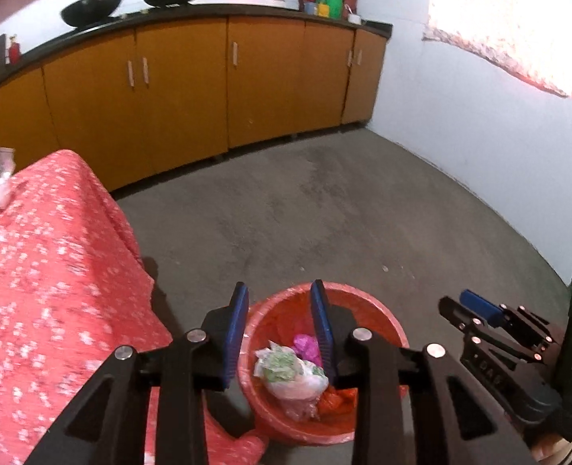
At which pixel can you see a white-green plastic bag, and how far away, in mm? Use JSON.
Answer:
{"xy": [289, 371], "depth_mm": 325}

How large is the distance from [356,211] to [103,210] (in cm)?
91.0

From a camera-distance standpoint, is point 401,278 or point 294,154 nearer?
point 401,278

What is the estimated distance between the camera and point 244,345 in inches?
13.55

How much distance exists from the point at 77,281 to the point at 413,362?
229 mm

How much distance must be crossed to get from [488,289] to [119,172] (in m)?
1.653

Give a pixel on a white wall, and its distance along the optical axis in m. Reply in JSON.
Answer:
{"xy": [462, 126], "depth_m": 1.143}

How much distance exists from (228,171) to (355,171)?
2.147 ft

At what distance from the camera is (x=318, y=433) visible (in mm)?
266

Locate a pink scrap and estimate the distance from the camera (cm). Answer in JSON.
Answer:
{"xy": [306, 345], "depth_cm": 48.9}

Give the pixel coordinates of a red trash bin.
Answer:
[381,327]

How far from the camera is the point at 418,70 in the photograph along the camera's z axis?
1.193 meters

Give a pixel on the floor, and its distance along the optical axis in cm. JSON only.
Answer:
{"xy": [301, 214], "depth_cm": 97.9}

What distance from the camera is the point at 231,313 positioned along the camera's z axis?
0.096m

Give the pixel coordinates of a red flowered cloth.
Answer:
(52, 286)

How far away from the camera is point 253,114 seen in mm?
1121

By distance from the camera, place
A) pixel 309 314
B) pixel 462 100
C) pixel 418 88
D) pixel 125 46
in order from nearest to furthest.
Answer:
pixel 309 314 → pixel 125 46 → pixel 462 100 → pixel 418 88

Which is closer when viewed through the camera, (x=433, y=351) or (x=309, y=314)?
(x=433, y=351)

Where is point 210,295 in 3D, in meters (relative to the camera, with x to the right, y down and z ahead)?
(-0.226, 0.189, 0.701)

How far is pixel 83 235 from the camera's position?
19.7cm

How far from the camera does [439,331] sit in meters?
0.646

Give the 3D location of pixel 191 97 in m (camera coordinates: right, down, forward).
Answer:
(-0.393, -0.562, 0.873)

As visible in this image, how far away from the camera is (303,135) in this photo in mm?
1504
